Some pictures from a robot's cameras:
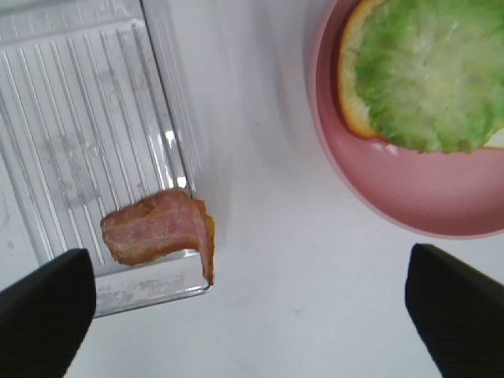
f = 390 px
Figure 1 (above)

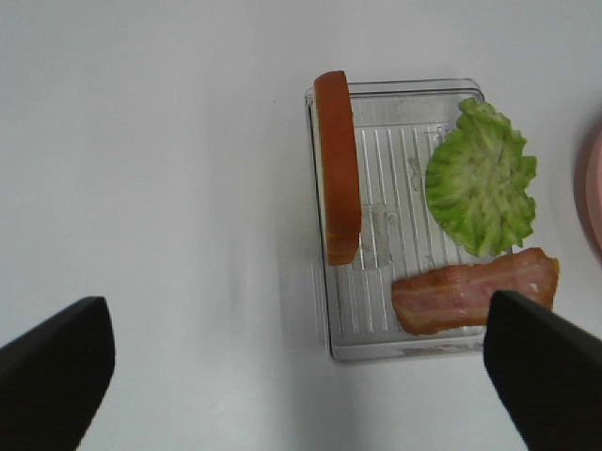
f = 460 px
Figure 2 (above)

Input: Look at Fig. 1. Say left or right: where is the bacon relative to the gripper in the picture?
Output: left
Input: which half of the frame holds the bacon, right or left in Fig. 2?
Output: right
